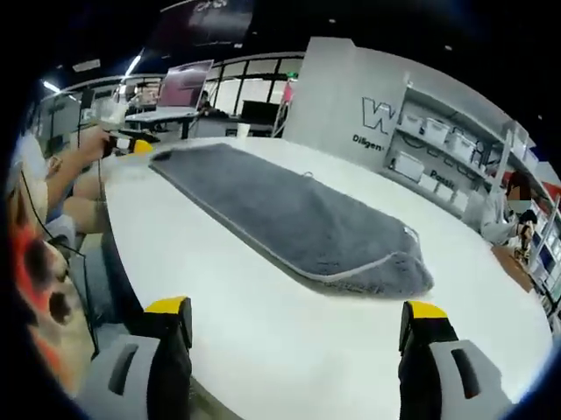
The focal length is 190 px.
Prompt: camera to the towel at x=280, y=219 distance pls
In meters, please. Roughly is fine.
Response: 0.29m.

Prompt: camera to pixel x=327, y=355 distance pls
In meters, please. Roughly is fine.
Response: 0.13m.

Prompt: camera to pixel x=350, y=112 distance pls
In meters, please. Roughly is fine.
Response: 2.36m.

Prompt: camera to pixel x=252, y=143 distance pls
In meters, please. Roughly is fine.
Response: 0.85m.

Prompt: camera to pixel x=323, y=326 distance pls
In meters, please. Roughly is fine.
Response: 0.15m.

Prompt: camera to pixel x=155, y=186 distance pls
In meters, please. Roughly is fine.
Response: 0.30m.

